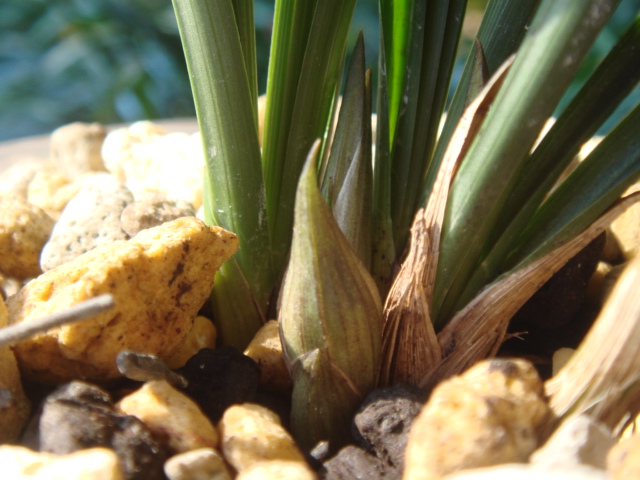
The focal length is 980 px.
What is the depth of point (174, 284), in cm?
10.6
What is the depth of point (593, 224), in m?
0.101
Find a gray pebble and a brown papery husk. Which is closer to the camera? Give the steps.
Gray pebble: pixel (87, 221), depth: about 12.3 cm
Brown papery husk: pixel (423, 261), depth: about 10.2 cm
Compare the depths: 10.2 < 12.3
Closer to the camera: brown papery husk
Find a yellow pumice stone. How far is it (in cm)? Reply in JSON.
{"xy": [139, 297], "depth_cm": 10.3}
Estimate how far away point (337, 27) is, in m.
0.112
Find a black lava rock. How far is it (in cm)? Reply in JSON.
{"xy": [388, 422], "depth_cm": 9.7}
